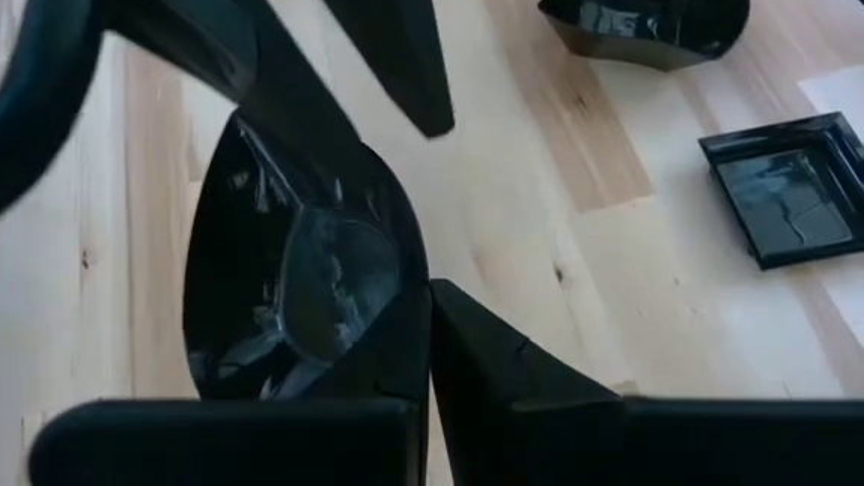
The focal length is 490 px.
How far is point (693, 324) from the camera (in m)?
0.201
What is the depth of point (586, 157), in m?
0.236
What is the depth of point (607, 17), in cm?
24.0
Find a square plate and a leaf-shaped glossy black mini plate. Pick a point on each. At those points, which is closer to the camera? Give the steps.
Square plate: pixel (789, 200), depth ≈ 21.0 cm
Leaf-shaped glossy black mini plate: pixel (297, 279), depth ≈ 12.5 cm
Depths: 12.5 < 21.0
Closer: leaf-shaped glossy black mini plate
